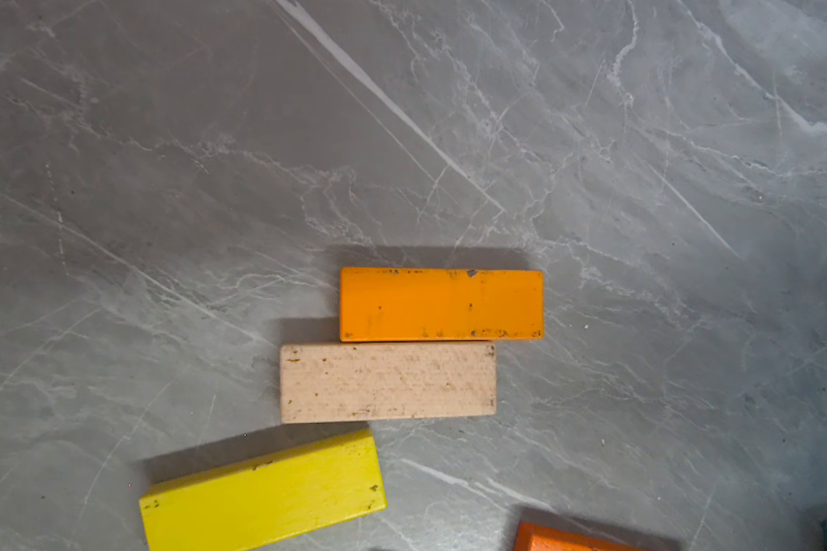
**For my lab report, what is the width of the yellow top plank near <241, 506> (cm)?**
About 3.1cm.

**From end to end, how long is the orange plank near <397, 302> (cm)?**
About 8.5cm.

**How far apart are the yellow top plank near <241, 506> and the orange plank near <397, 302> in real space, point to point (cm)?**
About 9.6cm.

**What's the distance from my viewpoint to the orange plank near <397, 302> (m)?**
About 0.201m.

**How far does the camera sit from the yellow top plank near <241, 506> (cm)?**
About 19.0cm.

